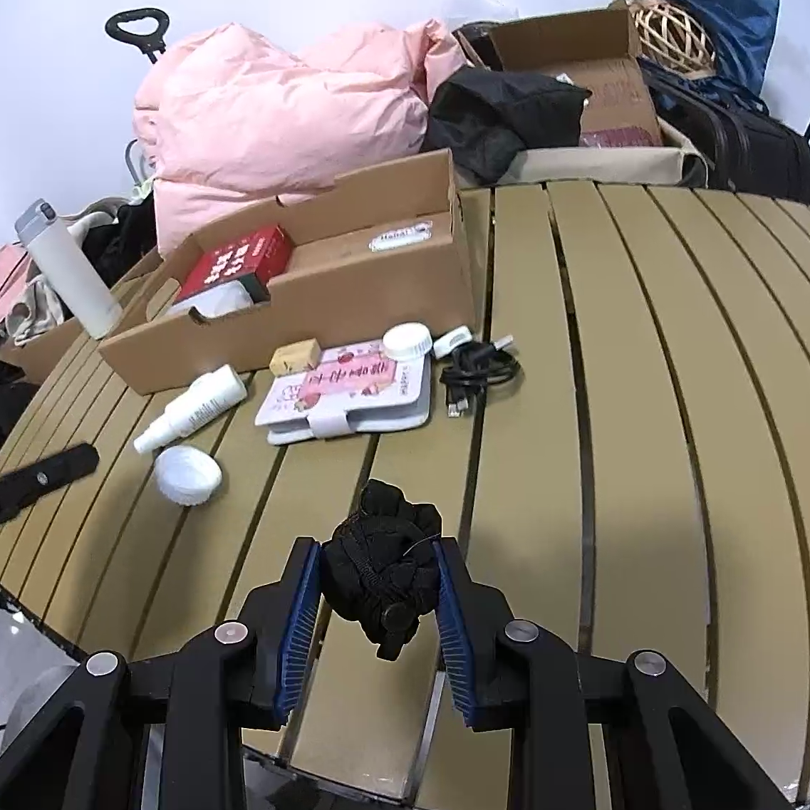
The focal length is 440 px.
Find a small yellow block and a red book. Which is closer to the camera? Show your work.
Small yellow block: pixel (302, 356), depth ~ 27.8 cm
Red book: pixel (250, 260), depth ~ 38.8 cm
Compare the depths: 27.8 < 38.8
Closer: small yellow block
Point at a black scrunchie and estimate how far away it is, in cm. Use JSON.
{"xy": [377, 562], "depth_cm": 10.8}
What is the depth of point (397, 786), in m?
0.135
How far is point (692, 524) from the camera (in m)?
0.160
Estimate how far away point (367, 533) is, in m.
0.113
